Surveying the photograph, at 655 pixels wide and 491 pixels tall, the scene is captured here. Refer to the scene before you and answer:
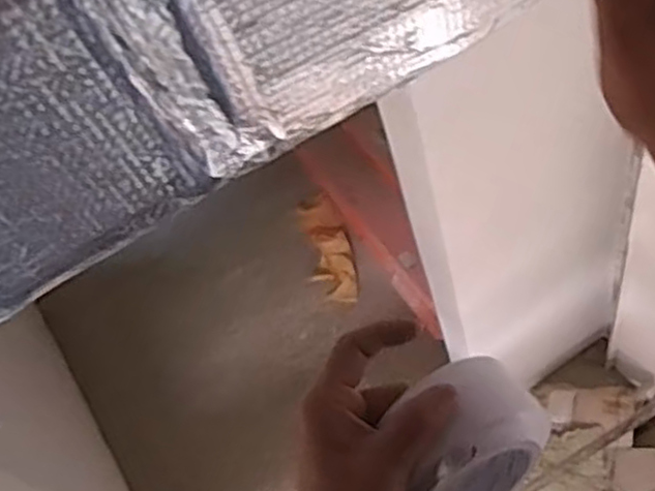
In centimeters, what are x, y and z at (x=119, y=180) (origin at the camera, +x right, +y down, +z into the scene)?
(-8.4, -2.5, 34.7)

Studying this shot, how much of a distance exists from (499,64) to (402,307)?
3.948 feet

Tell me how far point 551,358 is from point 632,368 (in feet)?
0.839

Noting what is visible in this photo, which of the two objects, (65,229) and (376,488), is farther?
(376,488)

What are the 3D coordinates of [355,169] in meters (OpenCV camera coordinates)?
(0.111, -0.252, 2.562)

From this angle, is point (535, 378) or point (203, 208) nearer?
point (535, 378)

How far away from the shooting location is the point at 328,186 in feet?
8.575

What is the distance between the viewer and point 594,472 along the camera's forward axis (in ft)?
6.254

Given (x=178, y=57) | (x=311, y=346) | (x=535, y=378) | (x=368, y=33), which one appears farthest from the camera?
(x=311, y=346)

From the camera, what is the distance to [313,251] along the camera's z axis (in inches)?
108.06

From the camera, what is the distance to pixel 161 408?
2.763m

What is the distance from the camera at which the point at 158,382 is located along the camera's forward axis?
2.791 metres

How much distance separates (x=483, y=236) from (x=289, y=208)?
4.493 feet

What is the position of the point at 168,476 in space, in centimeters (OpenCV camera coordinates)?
(-53.4, 81.1, 265.1)

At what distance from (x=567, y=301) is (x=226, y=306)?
137.2 cm

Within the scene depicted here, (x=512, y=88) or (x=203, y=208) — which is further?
(x=203, y=208)

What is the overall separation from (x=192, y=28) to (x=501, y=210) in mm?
1328

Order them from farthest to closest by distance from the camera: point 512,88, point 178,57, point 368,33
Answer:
1. point 512,88
2. point 368,33
3. point 178,57

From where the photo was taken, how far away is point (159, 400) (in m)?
2.773

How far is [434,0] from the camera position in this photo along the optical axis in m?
0.357

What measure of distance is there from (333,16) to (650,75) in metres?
0.140

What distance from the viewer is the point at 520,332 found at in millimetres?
1857

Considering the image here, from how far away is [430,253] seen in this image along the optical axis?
161.2 centimetres
